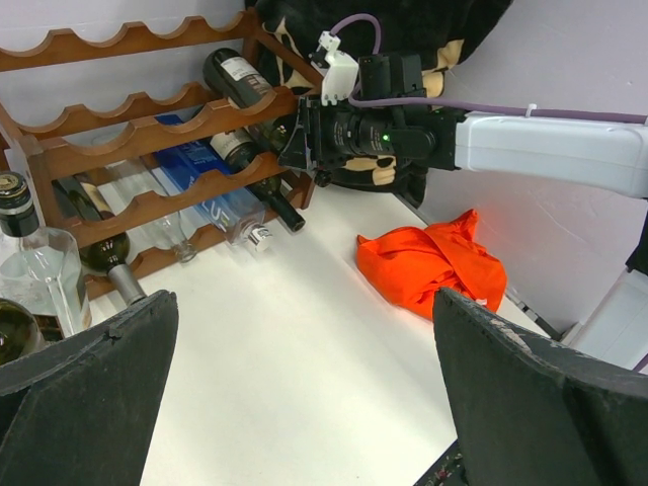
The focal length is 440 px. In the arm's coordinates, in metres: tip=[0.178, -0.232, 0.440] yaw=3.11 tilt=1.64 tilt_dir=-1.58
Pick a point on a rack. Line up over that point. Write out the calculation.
Rack: pixel (48, 157)
Going straight down, the gripper lands: below the image
Error right in the image ≈ -0.210 m
Error up in the image ≈ 0.255 m
Image right, in the arm's axes = (cos(yaw), sin(yaw)) = (cos(3.11), sin(3.11)) = (-1.000, 0.032)
Image up, in the arm's axes = (-sin(yaw), cos(yaw)) = (-0.032, -1.000)
Move = error right × image right + error up × image up = -0.210 × (-1.000, 0.032) + 0.255 × (-0.032, -1.000) = (0.202, -0.262) m
New position = tip + move = (0.178, -0.232) + (0.202, -0.262) = (0.380, -0.494) m
Length of the move = √(0.202² + (-0.262)²) = 0.331 m
Lined up before the move (within 0.02 m)? 0.331 ≥ 0.02, so no
